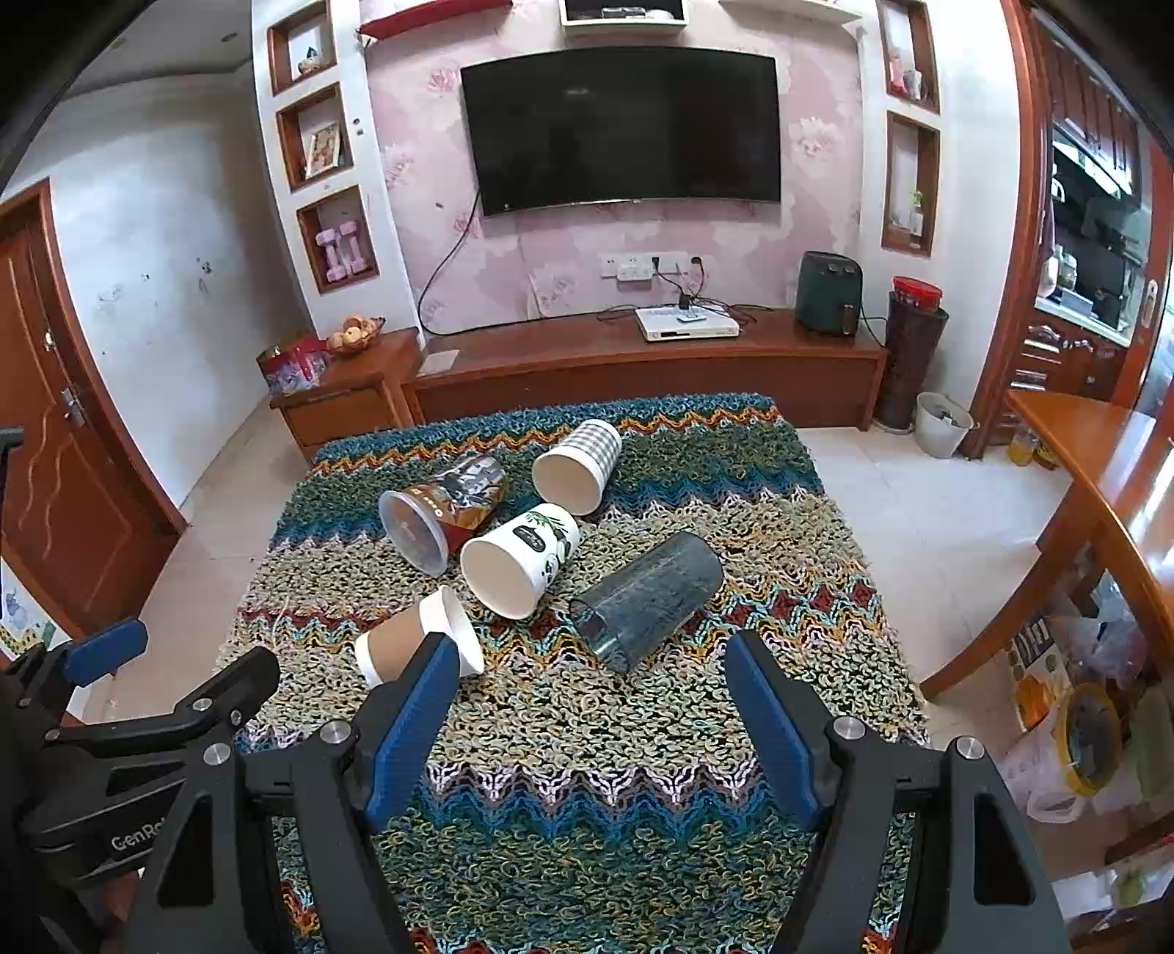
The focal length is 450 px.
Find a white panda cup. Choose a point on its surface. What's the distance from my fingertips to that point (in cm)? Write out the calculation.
Where the fingertips would meet: at (598, 643), depth ~ 12.9 cm
White panda cup: at (511, 564), depth ~ 32.1 cm
Ahead = object depth - fingertip depth = 32.1 - 12.9 = 19.2 cm
Right of the fingertips ~ -6.0 cm
Down from the fingertips ~ -0.3 cm
Distance = sqrt(ahead**2 + right**2 + down**2) = sqrt(19.2**2 + (-6.0)**2 + (-0.3)**2) = 20.1 cm
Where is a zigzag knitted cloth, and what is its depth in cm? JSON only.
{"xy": [585, 806], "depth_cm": 25.4}
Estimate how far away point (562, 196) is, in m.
1.254
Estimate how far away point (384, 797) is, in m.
0.064
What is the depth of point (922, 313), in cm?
116.5
